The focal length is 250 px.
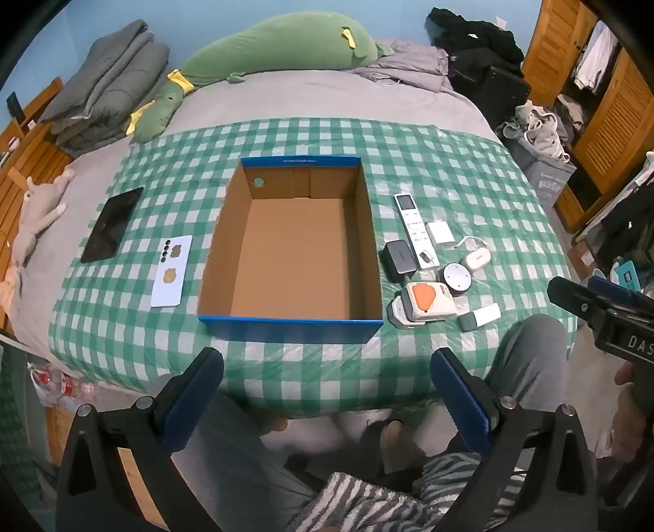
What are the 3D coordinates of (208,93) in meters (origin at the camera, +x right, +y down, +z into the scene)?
(-0.488, -0.761, 0.759)

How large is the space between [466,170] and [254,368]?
68.8cm

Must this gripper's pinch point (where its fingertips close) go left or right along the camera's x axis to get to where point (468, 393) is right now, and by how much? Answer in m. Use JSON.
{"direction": "right", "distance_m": 0.053}

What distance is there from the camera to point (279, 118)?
25.26 inches

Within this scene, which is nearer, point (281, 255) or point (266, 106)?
point (281, 255)

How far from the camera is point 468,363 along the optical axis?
36.0 centimetres

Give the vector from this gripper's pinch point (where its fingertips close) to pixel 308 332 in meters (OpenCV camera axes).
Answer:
(-0.021, 0.038, 0.184)

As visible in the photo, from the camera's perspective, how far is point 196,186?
52.7 centimetres

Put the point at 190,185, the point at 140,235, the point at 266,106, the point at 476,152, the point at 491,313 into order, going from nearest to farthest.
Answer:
the point at 491,313
the point at 140,235
the point at 190,185
the point at 476,152
the point at 266,106

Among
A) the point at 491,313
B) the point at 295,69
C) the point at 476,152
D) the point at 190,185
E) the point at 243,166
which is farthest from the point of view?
the point at 295,69

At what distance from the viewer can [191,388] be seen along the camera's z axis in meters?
0.07

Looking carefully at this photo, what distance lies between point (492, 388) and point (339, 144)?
649 millimetres

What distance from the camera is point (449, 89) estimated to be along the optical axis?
0.77m

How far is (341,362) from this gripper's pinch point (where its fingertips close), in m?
0.25

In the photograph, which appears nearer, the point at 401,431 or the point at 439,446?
the point at 401,431

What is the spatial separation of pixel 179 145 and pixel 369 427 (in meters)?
1.07

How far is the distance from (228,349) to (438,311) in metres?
0.33

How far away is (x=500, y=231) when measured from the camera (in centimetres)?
47.6

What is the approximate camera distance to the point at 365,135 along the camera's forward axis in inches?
23.88

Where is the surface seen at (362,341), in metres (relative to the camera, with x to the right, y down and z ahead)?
(0.055, 0.095, 0.355)

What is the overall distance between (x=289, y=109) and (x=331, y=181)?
0.42 meters

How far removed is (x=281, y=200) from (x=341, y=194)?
0.12 meters

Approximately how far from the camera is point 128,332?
36.1cm

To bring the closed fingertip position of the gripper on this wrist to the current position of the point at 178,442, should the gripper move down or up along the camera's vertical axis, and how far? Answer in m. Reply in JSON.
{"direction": "down", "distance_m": 0.020}

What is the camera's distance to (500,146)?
25.15 inches

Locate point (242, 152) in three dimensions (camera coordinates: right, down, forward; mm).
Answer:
(-218, -325, 578)

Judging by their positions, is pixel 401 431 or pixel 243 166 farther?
pixel 401 431
